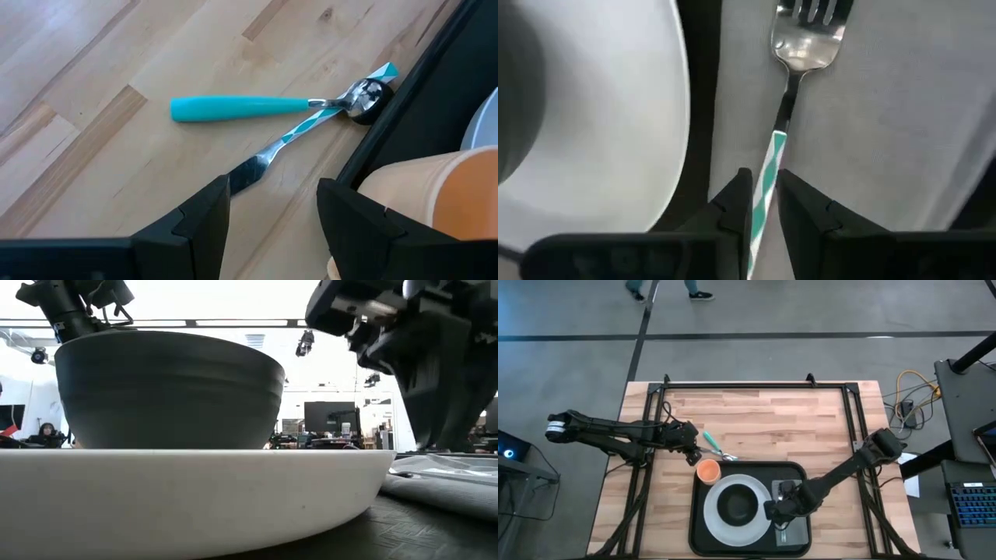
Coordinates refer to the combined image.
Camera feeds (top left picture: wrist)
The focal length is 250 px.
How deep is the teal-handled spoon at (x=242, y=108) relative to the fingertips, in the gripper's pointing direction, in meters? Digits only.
0.103
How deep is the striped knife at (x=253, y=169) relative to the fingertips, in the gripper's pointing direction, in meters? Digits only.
0.087
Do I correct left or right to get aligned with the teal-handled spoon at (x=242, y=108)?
left
